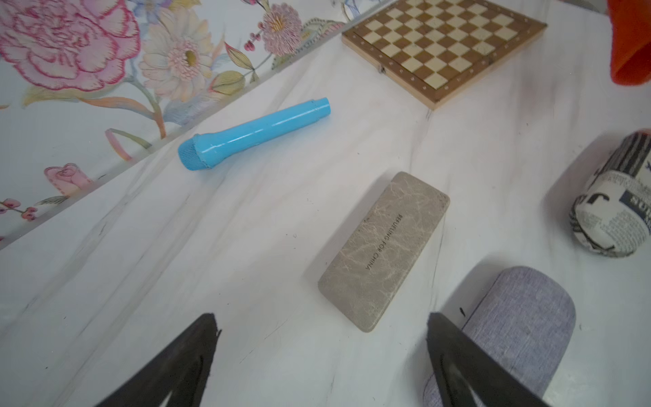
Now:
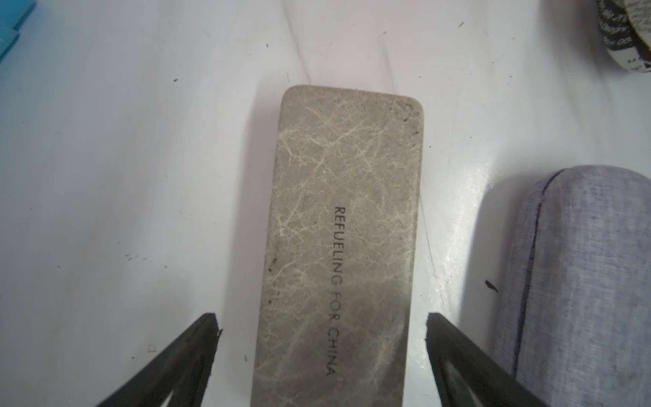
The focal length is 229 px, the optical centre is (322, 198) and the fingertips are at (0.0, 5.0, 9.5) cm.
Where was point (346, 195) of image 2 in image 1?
[405, 212]
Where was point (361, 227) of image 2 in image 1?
[405, 226]
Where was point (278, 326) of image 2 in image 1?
[357, 240]
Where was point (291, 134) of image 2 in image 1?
[394, 184]
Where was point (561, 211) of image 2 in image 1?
[505, 276]
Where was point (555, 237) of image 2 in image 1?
[497, 285]
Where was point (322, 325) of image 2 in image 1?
[373, 249]
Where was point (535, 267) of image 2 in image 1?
[484, 298]
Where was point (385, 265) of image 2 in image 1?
[408, 244]
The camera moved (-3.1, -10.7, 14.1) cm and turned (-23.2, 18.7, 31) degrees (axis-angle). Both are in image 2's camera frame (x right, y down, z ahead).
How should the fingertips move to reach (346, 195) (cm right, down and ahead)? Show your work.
In image 1: (405, 212)
Lens distortion: small
With the camera's turn undone = (405, 212) rotated by (23.2, -18.7, -31) degrees = (303, 95)
Shift in y = 95 - 195 = -100 px
Pixels from centre = 95 - 198 = -103 px
Depth = (focal length · move down - pixels from centre · move ahead) / shift = (229 · (-10.7) - (-103) · 14.1) / (-100) = (-2450.3 - (-1452.3)) / (-100) = -998 / (-100) = 10.0 cm
Right of the camera = (x - centre x) · depth / focal length = (346 - 322) · 10.0 / 229 = 1.0 cm
Down from the camera = (y - centre y) · depth / focal length = (195 - 198) · 10.0 / 229 = -0.1 cm
Offset = (right, down, depth) - fingertips = (1.0, -0.1, 10.0) - (0.0, 5.0, 9.5) = (1.0, -5.1, 0.5) cm
Between the fingers? no
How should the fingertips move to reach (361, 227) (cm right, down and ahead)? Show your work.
In image 1: (405, 226)
Lens distortion: small
With the camera's turn undone = (405, 226) rotated by (23.2, -18.7, -31) degrees = (309, 109)
Shift in y = 109 - 227 = -118 px
Pixels from centre = 109 - 198 = -89 px
Depth = (focal length · move down - pixels from centre · move ahead) / shift = (229 · (-10.7) - (-89) · 14.1) / (-118) = (-2450.3 - (-1254.9)) / (-118) = -1195.4 / (-118) = 10.1 cm
Right of the camera = (x - centre x) · depth / focal length = (361 - 322) · 10.1 / 229 = 1.7 cm
Down from the camera = (y - centre y) · depth / focal length = (227 - 198) · 10.1 / 229 = 1.3 cm
Offset = (right, down, depth) - fingertips = (1.7, 1.3, 10.1) - (0.0, 5.0, 9.5) = (1.7, -3.7, 0.6) cm
Between the fingers? no
